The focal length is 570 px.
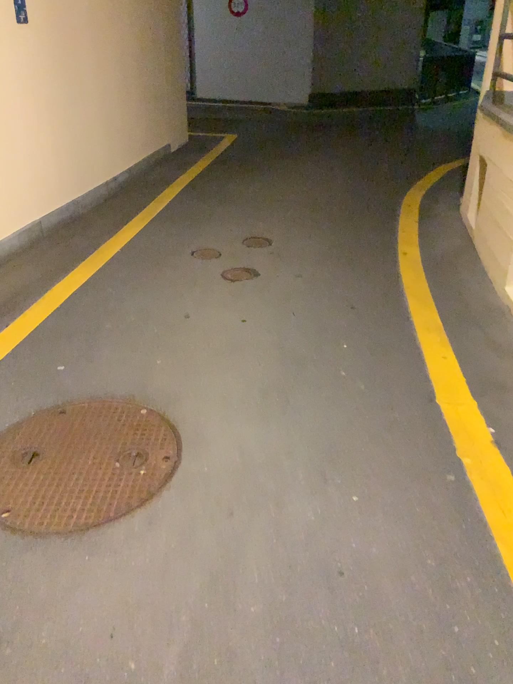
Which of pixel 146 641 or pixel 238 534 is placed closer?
pixel 146 641

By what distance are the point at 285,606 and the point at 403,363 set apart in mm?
1449

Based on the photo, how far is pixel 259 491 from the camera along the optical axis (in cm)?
199

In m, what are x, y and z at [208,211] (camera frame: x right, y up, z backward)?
(-0.41, 1.08, -4.95)

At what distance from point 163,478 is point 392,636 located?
936 millimetres

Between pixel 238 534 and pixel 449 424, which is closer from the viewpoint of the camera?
pixel 238 534

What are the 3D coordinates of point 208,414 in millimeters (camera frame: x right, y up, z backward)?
(-199, -338, -2408)

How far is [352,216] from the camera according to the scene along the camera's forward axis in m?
4.80

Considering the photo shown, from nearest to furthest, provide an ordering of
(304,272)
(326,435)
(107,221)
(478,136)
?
(326,435) → (304,272) → (478,136) → (107,221)

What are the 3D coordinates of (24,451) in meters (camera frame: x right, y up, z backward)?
(-0.90, -0.45, -2.20)

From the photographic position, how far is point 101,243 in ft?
14.0

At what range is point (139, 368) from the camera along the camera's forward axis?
2.73 meters

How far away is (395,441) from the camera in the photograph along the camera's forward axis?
7.32 ft

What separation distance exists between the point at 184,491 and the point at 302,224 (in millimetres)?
3097

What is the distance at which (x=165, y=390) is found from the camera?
2.57 metres

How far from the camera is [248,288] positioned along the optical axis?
356 centimetres

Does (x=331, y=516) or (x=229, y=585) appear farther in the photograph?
(x=331, y=516)

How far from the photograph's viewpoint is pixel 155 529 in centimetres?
184

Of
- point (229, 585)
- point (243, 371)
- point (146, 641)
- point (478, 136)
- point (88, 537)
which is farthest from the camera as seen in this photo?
point (478, 136)

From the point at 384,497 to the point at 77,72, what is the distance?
4.31m

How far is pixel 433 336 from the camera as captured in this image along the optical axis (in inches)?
104

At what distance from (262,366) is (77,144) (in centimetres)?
307

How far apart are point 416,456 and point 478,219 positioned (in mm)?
2536
